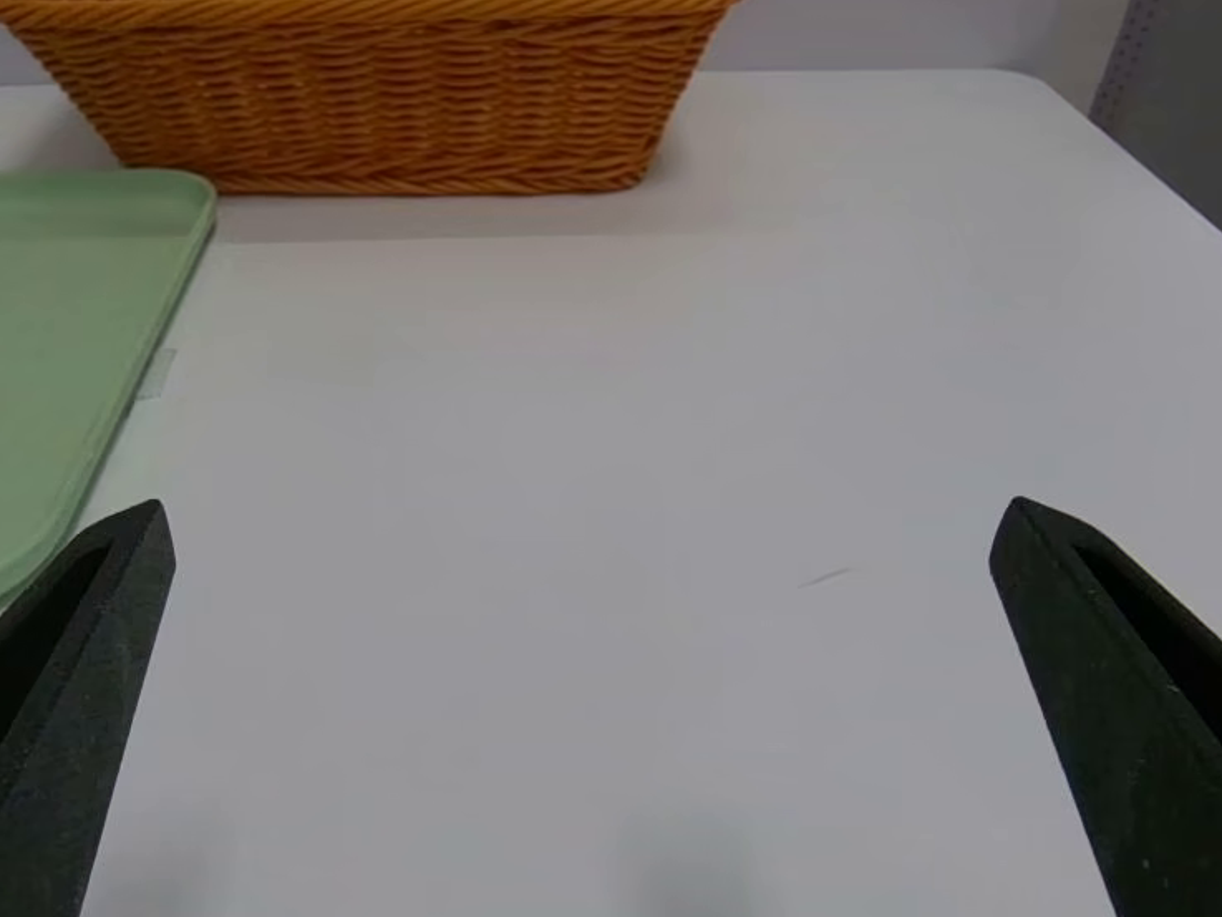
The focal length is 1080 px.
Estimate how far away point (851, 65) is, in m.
0.583
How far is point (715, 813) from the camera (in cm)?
22.0
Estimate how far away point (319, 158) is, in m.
0.441
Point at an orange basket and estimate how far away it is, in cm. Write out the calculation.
Pixel: (407, 87)
Edge pixels: (60, 85), (683, 85)
Size in pixels = 683 - 60 = 623 px
Real size ≈ 24.2 cm
Distance = focal length · real size / size in pixels = 1080 · 24.2 / 623 = 42.0 cm
